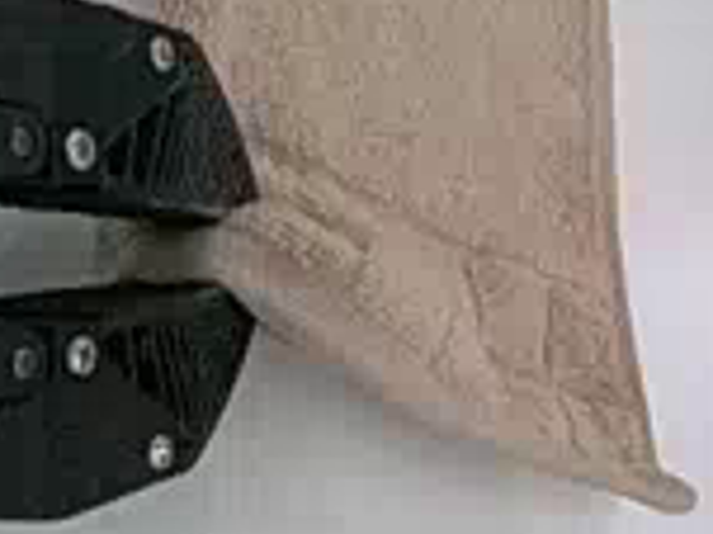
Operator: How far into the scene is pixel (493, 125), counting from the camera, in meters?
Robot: 0.298 meters
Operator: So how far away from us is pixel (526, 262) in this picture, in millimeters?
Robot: 291 millimeters
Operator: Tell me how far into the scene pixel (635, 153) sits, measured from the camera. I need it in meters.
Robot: 0.356 meters
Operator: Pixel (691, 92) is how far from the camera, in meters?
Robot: 0.395 meters
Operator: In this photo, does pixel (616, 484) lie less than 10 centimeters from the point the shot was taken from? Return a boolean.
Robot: false
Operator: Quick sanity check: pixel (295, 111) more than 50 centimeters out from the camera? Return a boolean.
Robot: false
